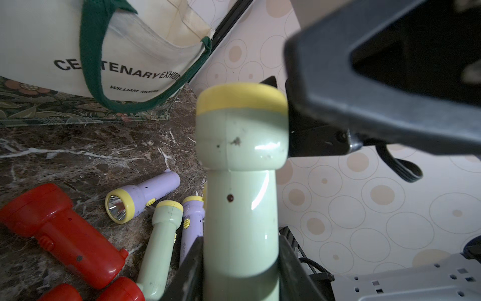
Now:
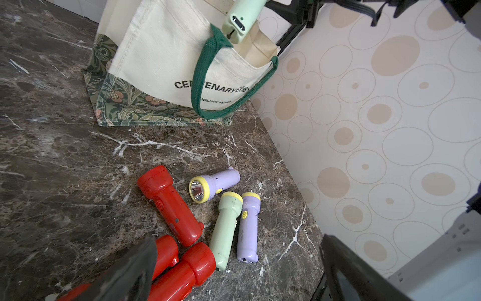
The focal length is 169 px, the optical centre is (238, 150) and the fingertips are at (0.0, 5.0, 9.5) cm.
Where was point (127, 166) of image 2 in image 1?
out of view
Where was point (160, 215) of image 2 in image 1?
[51, 256]
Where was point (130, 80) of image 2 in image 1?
out of view
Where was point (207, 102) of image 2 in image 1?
[120, 91]
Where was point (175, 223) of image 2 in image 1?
[77, 262]
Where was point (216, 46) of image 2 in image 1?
[105, 7]
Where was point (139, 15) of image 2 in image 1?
out of view
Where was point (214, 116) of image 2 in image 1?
[134, 109]
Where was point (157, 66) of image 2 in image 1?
[12, 35]
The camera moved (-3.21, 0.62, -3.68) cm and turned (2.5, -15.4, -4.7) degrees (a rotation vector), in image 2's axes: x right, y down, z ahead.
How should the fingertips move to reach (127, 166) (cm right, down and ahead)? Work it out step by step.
In image 1: out of view, so can't triangulate
Estimated depth ~ 27.1 cm
Right of the camera ~ -17.9 cm
Down from the camera ~ 2.4 cm
Offset = (right, down, depth) - fingertips = (-17.9, 2.4, 27.1) - (0.0, 5.0, 9.5) = (-17.9, -2.6, 17.6) cm
Would the fingertips close on that exact spot? no
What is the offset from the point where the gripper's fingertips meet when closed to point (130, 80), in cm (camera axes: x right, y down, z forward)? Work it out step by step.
In image 1: out of view, so can't triangulate
Estimated depth ~ 25.0 cm
Right of the camera ~ -16.0 cm
Down from the camera ~ -9.7 cm
Offset = (right, down, depth) - fingertips = (-16.0, -9.7, 25.0) - (0.0, 5.0, 9.5) = (-16.0, -14.7, 15.5) cm
Would the fingertips close on that exact spot? no
